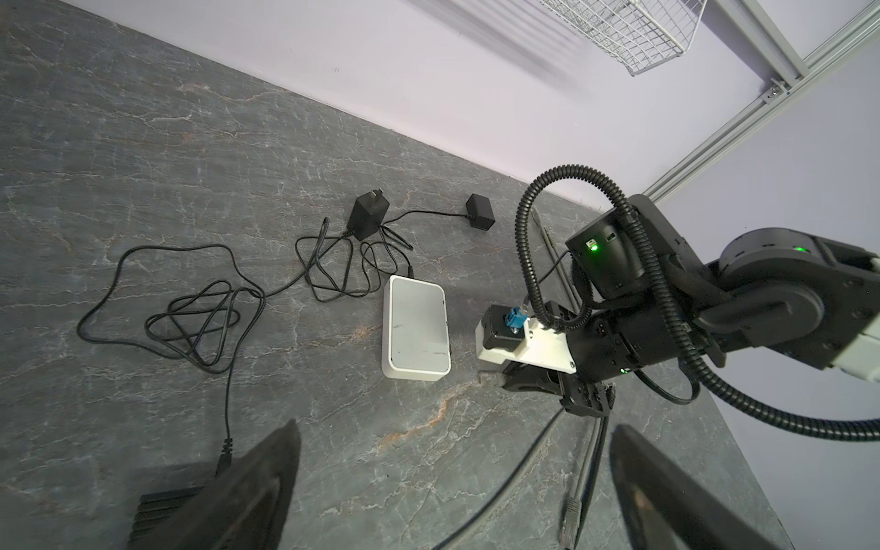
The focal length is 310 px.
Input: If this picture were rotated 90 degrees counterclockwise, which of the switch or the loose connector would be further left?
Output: the switch
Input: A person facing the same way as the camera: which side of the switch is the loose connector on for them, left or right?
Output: right
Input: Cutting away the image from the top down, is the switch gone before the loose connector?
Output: yes
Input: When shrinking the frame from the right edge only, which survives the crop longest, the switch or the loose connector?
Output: the switch
